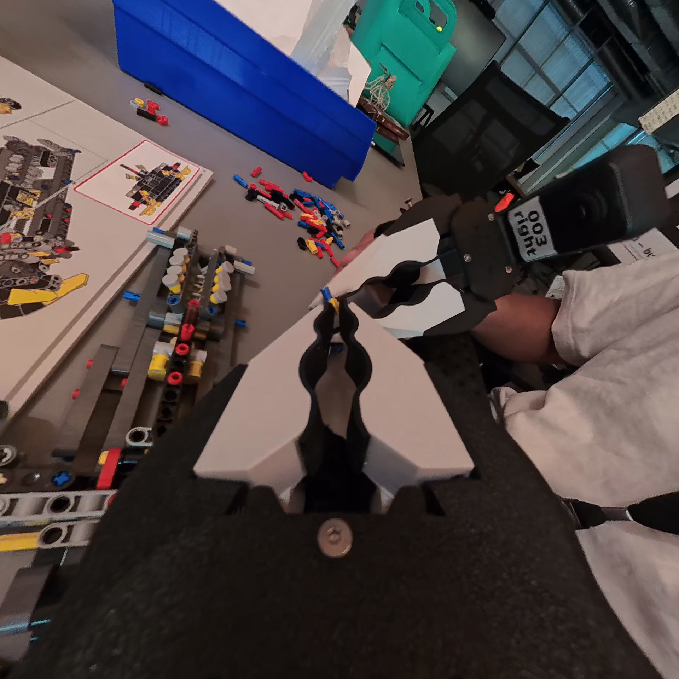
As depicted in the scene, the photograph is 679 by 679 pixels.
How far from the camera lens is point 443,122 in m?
1.171

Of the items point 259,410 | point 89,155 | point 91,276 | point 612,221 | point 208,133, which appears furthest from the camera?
point 208,133

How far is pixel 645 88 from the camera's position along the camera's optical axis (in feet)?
15.515

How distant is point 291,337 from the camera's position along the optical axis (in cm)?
10.9

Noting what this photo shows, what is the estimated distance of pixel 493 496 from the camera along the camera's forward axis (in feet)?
0.196

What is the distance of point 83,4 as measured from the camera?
0.339 meters

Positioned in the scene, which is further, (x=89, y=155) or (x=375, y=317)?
(x=89, y=155)

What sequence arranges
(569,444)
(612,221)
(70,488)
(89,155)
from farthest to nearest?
(569,444) > (89,155) > (612,221) > (70,488)

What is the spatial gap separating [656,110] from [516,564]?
13.632ft

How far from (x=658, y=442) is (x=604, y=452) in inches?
1.41

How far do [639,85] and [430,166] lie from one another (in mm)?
6845

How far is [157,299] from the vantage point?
6.75 inches

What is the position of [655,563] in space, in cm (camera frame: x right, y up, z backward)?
(21.5, -15.3, -19.4)

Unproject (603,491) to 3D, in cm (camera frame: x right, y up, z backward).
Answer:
(22.0, -12.7, -23.8)

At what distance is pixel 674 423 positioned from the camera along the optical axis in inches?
8.92

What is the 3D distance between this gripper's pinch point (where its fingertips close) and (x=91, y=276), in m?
0.148

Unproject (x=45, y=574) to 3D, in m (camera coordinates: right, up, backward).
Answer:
(-0.091, -0.073, -0.088)

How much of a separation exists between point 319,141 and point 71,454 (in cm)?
40.1

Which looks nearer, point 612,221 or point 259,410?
point 259,410

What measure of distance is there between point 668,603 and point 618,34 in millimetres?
7642

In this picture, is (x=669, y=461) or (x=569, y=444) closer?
(x=669, y=461)

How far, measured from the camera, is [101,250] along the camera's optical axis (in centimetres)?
17.9

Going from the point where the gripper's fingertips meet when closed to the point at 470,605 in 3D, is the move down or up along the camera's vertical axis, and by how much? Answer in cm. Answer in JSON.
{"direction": "down", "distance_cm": 5.4}

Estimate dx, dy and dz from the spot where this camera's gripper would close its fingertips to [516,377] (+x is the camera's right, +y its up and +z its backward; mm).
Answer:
(273, -72, -286)

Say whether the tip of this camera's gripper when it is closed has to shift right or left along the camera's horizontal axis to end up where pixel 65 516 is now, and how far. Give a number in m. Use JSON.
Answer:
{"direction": "left", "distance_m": 0.093}

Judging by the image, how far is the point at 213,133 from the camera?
337mm

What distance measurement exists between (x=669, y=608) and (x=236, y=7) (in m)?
0.703
